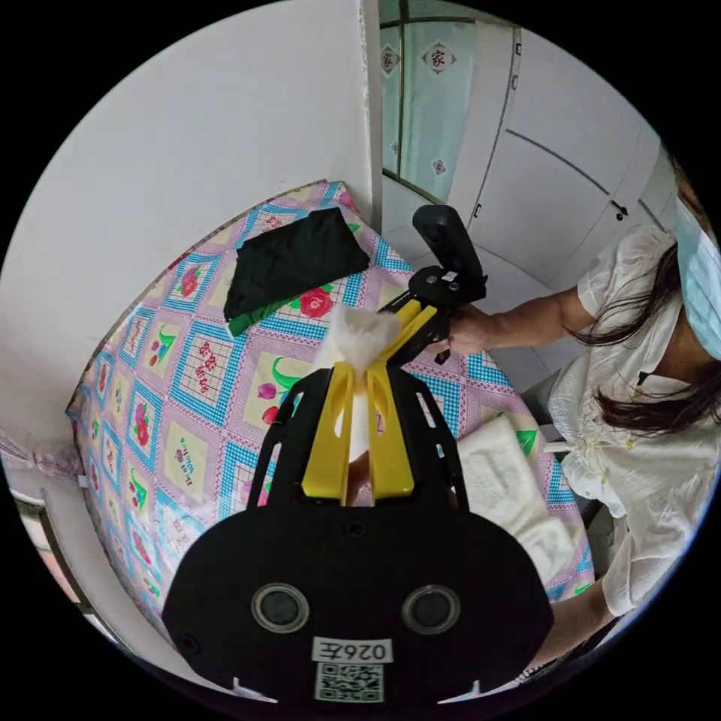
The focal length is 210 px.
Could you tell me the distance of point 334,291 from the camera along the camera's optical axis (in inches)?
20.99

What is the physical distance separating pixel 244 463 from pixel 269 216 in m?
0.848

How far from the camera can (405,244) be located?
5.140ft

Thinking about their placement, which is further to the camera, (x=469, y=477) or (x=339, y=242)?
(x=339, y=242)

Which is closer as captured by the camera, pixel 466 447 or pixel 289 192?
pixel 466 447

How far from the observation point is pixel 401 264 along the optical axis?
563 mm

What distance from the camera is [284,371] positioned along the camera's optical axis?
1.560 ft

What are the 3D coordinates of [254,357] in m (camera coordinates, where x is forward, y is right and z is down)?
(0.489, -0.275, -0.025)

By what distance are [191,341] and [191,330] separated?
0.144ft

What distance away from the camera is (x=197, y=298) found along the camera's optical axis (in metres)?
0.564

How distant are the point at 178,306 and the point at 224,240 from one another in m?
0.308

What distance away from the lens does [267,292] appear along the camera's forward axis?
501 millimetres

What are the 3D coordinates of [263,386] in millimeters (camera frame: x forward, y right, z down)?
(468, -237, 44)

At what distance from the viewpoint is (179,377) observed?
1.608ft

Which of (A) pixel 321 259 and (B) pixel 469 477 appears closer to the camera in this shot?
(B) pixel 469 477

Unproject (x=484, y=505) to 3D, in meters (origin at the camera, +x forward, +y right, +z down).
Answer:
(0.351, 0.257, 0.294)

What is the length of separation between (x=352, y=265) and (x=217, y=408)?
1.679ft

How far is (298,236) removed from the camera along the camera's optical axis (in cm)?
55.0

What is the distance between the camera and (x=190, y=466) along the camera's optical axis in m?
0.418

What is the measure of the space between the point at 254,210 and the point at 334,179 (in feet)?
1.190

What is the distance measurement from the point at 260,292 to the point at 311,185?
59.2cm
